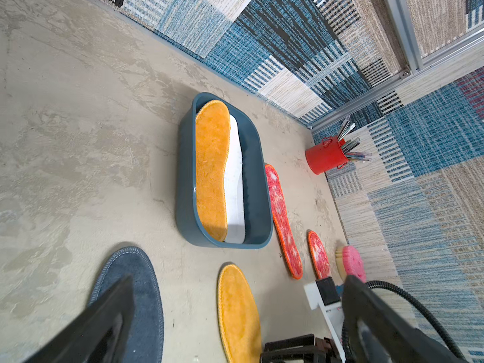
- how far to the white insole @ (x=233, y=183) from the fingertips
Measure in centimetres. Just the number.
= 32.9
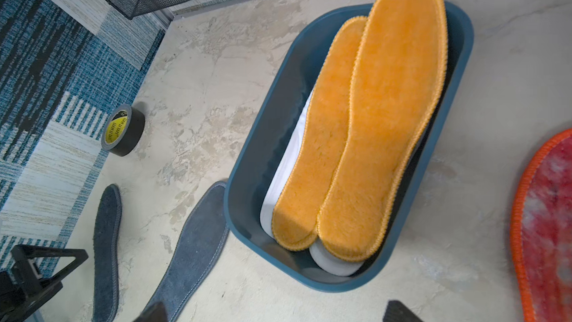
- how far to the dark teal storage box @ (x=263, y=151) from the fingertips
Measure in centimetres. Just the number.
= 19.1
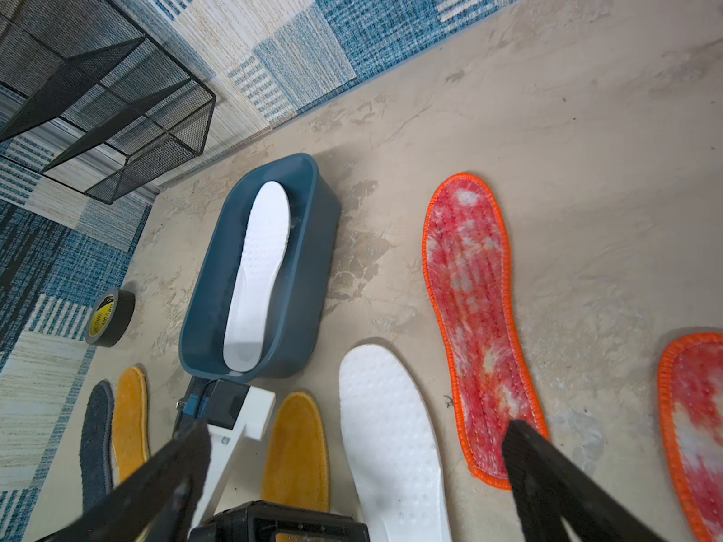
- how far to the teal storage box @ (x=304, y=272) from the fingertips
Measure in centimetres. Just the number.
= 23.0
